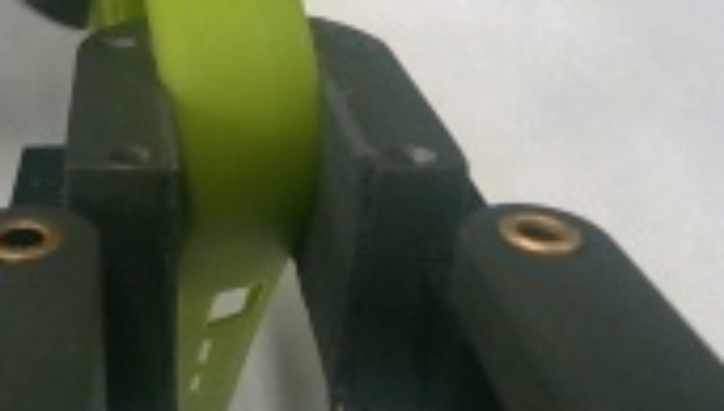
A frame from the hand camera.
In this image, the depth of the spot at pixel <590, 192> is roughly 0.255 meters.
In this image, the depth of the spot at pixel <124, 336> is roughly 0.073 meters.
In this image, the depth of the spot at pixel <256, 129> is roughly 0.080 meters.
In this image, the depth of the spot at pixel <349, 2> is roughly 0.312 meters.
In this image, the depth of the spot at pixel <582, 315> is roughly 0.069 meters.
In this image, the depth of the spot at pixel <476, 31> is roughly 0.291 meters.
